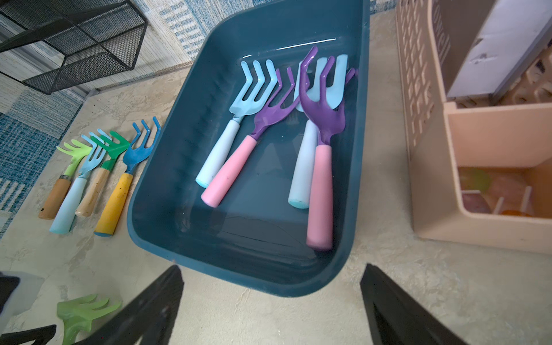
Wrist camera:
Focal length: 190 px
The storage box seen at column 155, row 191, as compared with the purple rake seen at column 321, row 191, is found further to the left in the image.
Left/right direction to push the pale blue rake seen at column 302, row 167 to the storage box seen at column 155, row 191: left.
